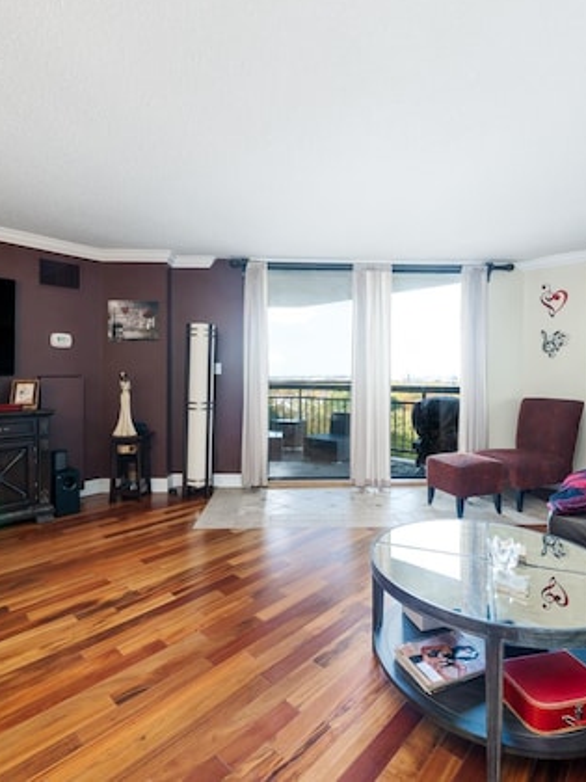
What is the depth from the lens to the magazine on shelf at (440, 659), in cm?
150.8
